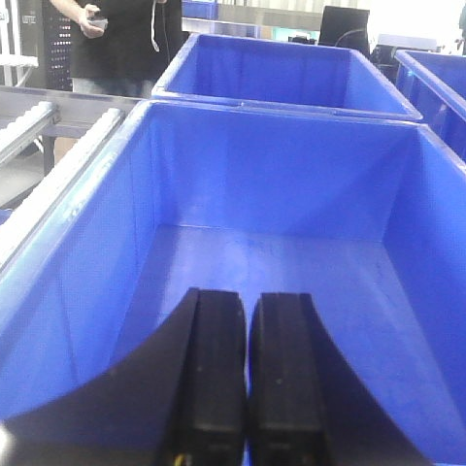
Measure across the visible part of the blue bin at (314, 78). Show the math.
True size ≈ 33.8 cm
Edges: (170, 65), (393, 86)
Size in the image = √((393 − 170)² + (86 − 65)²) = 224 px
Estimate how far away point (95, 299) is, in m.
0.377
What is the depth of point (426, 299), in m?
0.499
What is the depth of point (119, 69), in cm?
171.5
